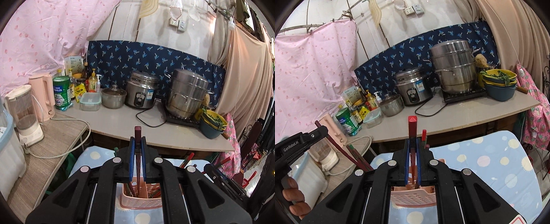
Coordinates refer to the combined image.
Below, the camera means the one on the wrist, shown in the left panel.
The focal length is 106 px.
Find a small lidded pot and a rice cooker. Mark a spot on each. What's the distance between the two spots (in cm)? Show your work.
Small lidded pot: at (113, 97), depth ≈ 68.2 cm
Rice cooker: at (141, 91), depth ≈ 71.9 cm
Gap in the image plane ≈ 19.4 cm
Depth gap = 71.9 − 68.2 = 3.7 cm
Total distance = √(gap in the image plane² + depth gap²) = √(19.4² + 3.7²) = 19.7 cm
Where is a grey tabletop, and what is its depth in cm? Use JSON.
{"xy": [120, 120], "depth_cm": 63.4}
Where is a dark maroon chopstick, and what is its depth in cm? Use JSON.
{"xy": [138, 137], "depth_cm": 12.3}
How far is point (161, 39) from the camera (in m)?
0.86
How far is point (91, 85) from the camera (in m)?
0.81
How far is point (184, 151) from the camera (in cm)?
64.1
